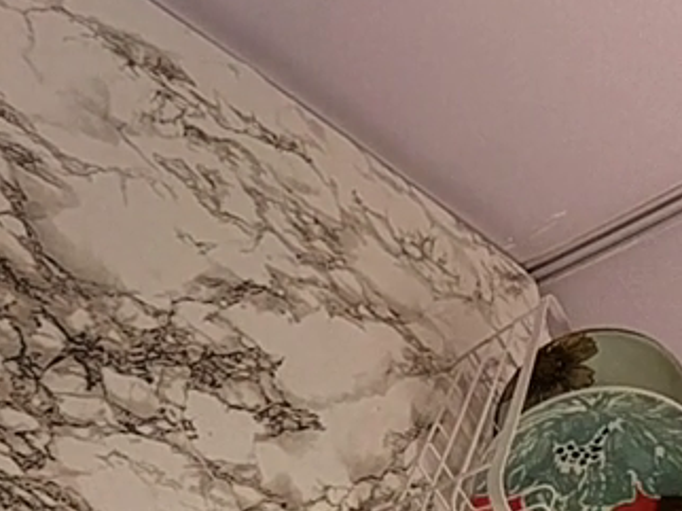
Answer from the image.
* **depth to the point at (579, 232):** 101.6 cm
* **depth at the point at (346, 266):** 61.2 cm
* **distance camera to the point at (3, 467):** 28.8 cm
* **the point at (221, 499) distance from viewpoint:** 38.8 cm
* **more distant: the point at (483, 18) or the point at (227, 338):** the point at (483, 18)
